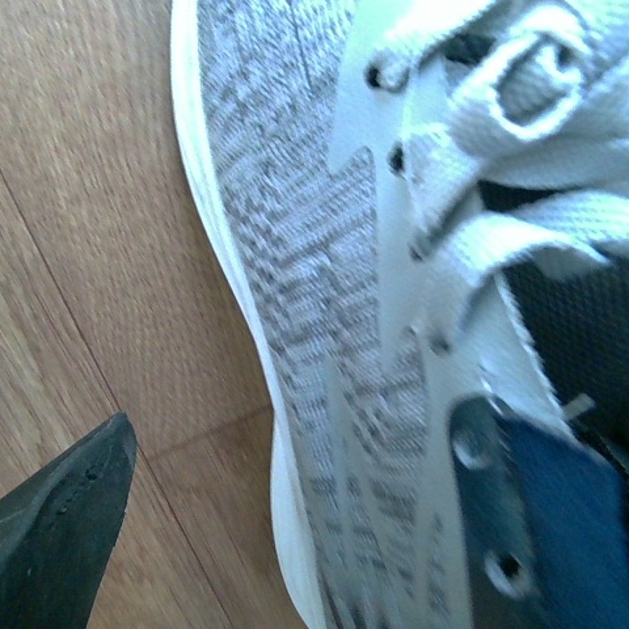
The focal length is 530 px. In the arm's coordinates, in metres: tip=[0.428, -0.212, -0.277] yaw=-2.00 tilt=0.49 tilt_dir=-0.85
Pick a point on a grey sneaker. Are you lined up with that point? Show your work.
Grey sneaker: at (309, 302)
Going straight down, the gripper lands at: (342, 431)
Offset right in the picture ≈ -0.007 m
Offset up in the picture ≈ 0.024 m
Picture right, in the arm's axes = (cos(yaw), sin(yaw)) = (cos(-2.00), sin(-2.00)) = (-0.416, -0.909)
Picture up, in the arm's axes = (-sin(yaw), cos(yaw)) = (0.909, -0.416)
Move = offset right × picture right + offset up × picture up = -0.007 × (-0.416, -0.909) + 0.024 × (0.909, -0.416) = (0.025, -0.004) m
Target = tip + move = (0.428, -0.212) + (0.025, -0.004) = (0.453, -0.216) m
Distance to move = √(0.025² + (-0.004)²) = 0.025 m
Lined up (within 0.02 m)? 0.025 ≥ 0.02, so no
